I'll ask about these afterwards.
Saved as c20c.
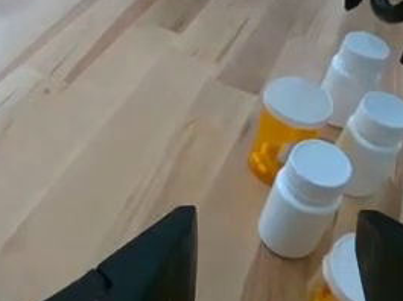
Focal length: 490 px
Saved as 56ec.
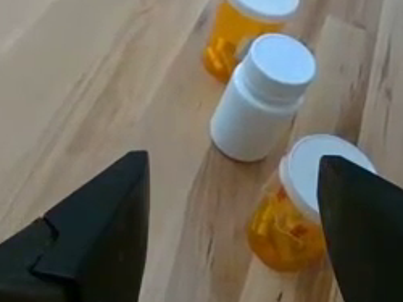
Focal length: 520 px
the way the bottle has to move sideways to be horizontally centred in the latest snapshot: left.
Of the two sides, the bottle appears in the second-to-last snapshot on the right.
